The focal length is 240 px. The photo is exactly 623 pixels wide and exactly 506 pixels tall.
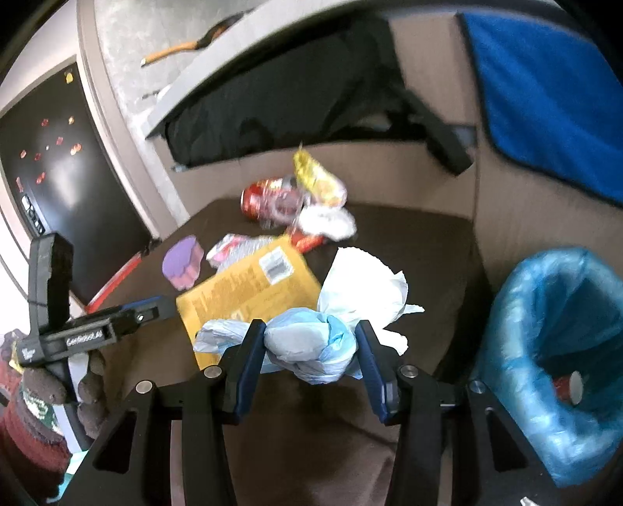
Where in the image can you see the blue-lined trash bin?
[553, 350]

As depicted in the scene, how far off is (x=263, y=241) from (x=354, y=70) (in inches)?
8.94

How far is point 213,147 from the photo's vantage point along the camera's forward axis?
443mm

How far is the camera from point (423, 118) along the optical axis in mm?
185

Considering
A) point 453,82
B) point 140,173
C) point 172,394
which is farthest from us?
point 140,173

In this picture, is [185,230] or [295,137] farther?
[185,230]

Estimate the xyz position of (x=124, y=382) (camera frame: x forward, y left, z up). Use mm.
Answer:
(212, 241, -153)

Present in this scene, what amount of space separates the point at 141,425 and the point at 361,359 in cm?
9.1

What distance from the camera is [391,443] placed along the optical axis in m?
0.120

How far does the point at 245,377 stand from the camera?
0.076m

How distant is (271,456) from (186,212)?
3.059 ft

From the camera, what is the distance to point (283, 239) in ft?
0.838

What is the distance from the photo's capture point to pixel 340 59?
0.202 meters

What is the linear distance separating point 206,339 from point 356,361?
89 mm

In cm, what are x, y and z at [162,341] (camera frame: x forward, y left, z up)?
(24.9, 18.7, -9.8)

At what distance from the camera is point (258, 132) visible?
34.8 centimetres

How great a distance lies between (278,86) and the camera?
0.271 m

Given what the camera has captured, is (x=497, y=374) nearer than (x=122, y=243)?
Yes
